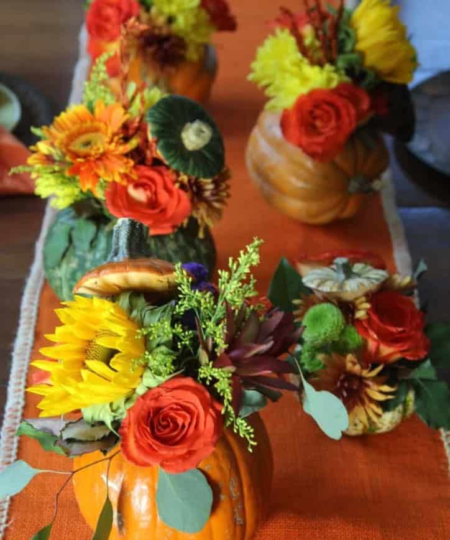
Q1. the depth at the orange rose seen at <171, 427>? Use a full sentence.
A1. From where the picture was taken, the orange rose seen at <171, 427> is about 0.661m away.

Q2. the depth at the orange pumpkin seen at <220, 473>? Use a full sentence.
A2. From where the picture was taken, the orange pumpkin seen at <220, 473> is about 0.716m away.

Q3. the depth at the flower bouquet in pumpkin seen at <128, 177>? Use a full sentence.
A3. From where the picture was taken, the flower bouquet in pumpkin seen at <128, 177> is about 0.877m away.

